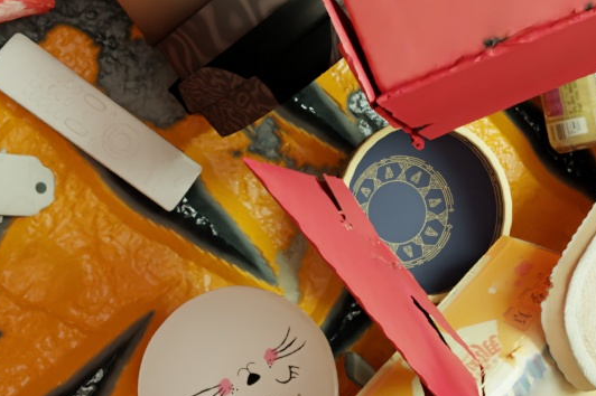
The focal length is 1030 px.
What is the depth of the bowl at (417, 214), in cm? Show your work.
Endpoints: (380, 129), (483, 255)
Physical span ~ 10.2 cm
Apparent span = sqrt((483 - 380)**2 + (255 - 129)**2) = 163 px
Distance from the camera = focal length * physical span / apparent span = 1030 * 10.2 / 163 = 64.5 cm
